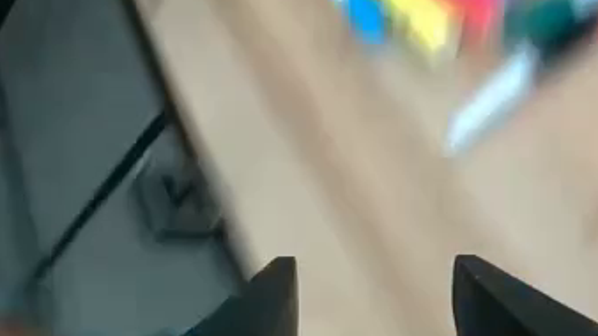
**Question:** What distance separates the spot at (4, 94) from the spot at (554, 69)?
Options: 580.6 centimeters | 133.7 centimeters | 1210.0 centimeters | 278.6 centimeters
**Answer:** 278.6 centimeters

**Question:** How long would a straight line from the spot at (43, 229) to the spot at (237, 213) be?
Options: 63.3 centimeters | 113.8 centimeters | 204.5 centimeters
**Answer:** 204.5 centimeters

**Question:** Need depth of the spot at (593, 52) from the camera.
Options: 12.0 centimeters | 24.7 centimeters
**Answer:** 24.7 centimeters

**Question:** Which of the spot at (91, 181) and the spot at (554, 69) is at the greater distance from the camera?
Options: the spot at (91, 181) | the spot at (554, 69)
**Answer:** the spot at (91, 181)

